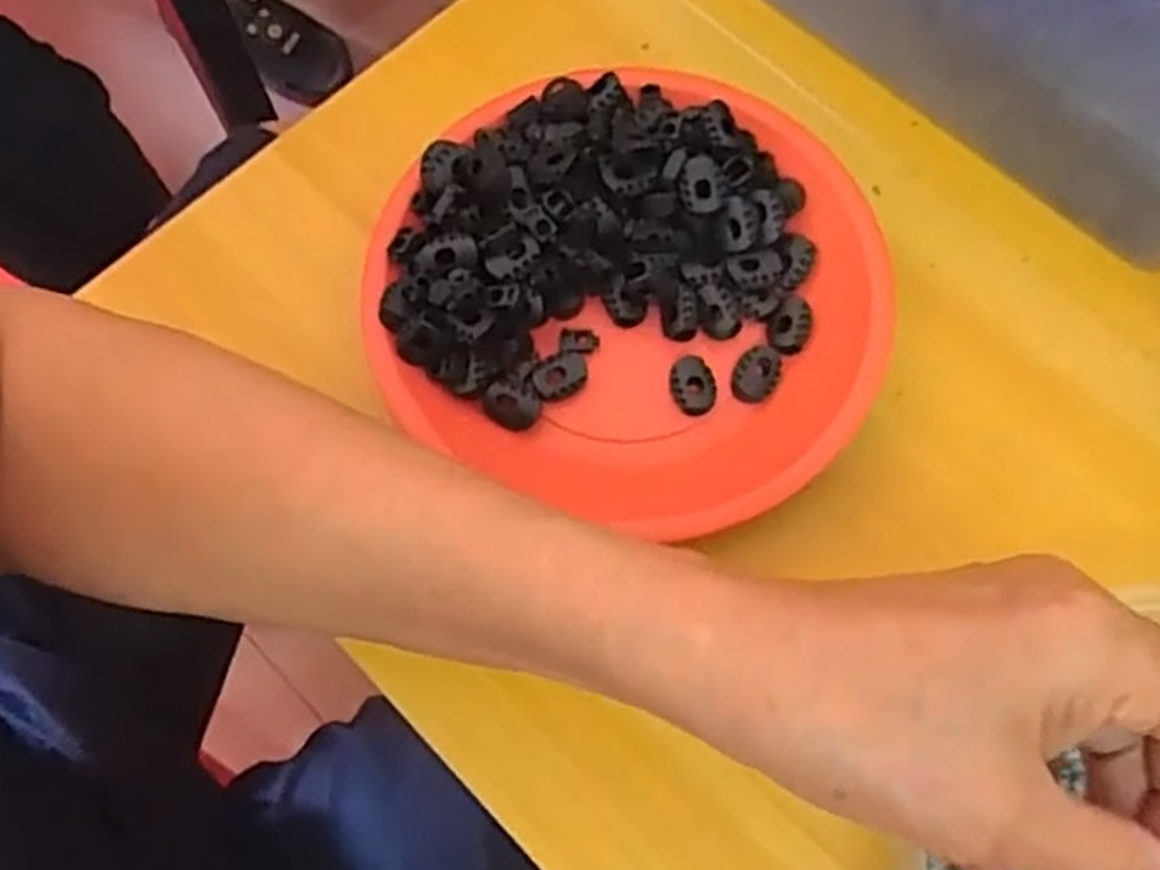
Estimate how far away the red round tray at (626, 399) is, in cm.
39.2
